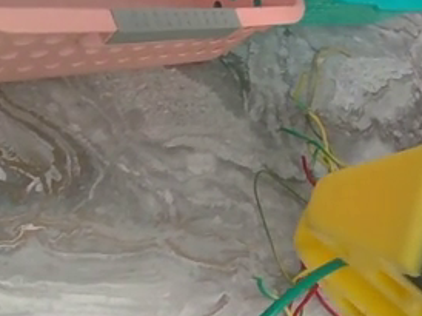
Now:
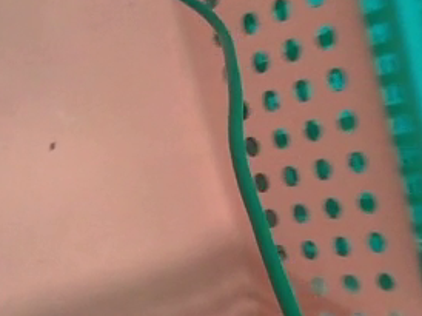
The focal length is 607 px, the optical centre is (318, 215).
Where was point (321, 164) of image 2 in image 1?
out of view
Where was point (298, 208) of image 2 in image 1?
out of view
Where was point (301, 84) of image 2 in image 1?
out of view
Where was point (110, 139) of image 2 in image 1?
out of view
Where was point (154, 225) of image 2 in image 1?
out of view
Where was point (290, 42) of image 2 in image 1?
out of view
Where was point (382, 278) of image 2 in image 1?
out of view
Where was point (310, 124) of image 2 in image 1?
out of view
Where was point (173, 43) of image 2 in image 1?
out of view
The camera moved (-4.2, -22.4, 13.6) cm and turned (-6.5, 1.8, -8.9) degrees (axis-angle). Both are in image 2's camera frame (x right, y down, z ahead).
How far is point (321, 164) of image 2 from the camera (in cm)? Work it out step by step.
Match in image 1: out of view, so can't triangulate
Depth ≈ 22.6 cm
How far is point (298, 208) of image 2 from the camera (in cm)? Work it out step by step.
Match in image 1: out of view, so can't triangulate
Depth ≈ 23.8 cm
